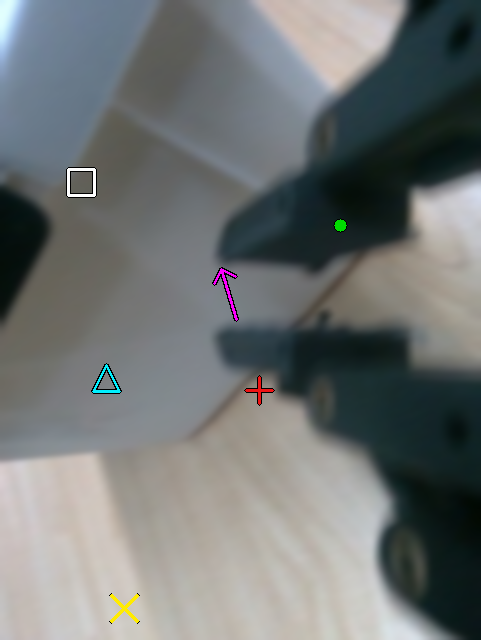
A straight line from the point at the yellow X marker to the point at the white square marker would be 0.235 m long.
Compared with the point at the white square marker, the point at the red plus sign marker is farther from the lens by 0.098 m.
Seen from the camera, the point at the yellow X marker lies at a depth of 0.233 m.
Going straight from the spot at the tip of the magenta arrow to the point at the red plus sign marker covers 0.084 m.
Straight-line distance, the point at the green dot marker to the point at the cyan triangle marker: 0.101 m.
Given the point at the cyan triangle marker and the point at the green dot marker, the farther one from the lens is the point at the cyan triangle marker.
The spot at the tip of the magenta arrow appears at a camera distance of 0.124 m.
